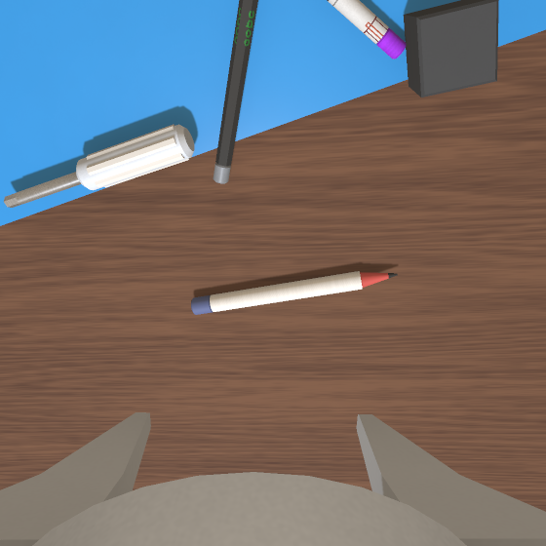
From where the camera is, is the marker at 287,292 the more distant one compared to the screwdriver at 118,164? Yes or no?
yes
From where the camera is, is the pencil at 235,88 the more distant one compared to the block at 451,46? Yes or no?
yes
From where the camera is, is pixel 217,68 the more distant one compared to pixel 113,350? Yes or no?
no
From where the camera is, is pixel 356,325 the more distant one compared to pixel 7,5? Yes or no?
yes
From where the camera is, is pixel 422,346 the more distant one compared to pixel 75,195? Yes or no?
yes
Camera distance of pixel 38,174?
30 centimeters
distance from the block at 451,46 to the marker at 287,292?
18 centimeters
